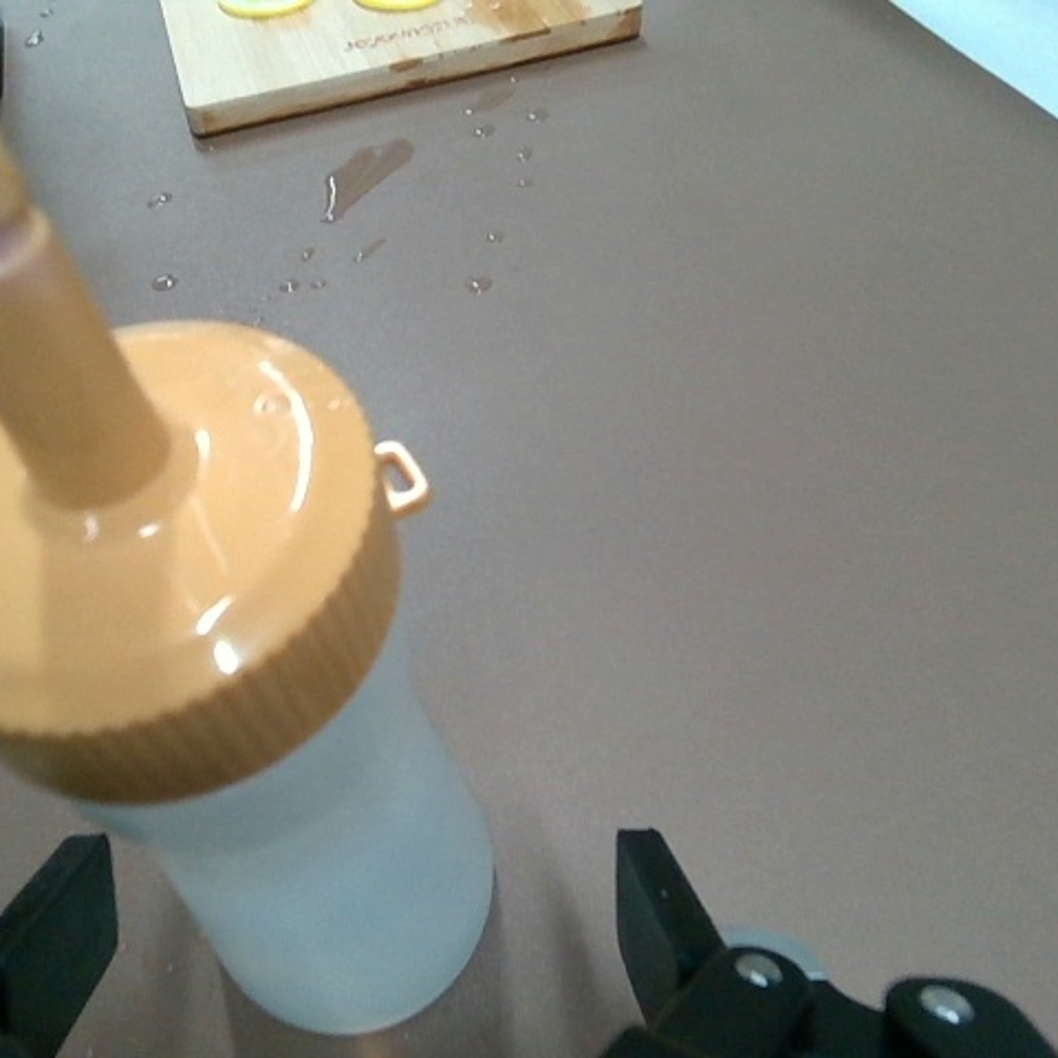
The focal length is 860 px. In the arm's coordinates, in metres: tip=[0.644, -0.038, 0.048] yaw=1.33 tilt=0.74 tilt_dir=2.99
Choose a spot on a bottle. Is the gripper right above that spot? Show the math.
Bottle: at (212, 710)
Going straight down, the gripper lands at: (367, 842)
Gap right in the picture ≈ -0.002 m
Gap up in the picture ≈ -0.015 m (measured parallel to the ground, though from here the point appears above the landing spot)
Picture right, in the arm's axes = (cos(yaw), sin(yaw)) = (cos(1.33), sin(1.33)) = (0.238, 0.971)
Picture up, in the arm's axes = (-sin(yaw), cos(yaw)) = (-0.971, 0.238)
Move = gap right × picture right + gap up × picture up = -0.002 × (0.238, 0.971) + (-0.015) × (-0.971, 0.238) = (0.014, -0.006) m
Goal = tip + move = (0.644, -0.038) + (0.014, -0.006) = (0.658, -0.044) m
Distance to move = √(0.014² + (-0.006)²) = 0.015 m
Lined up (within 0.02 m)? 0.015 < 0.02, so yes
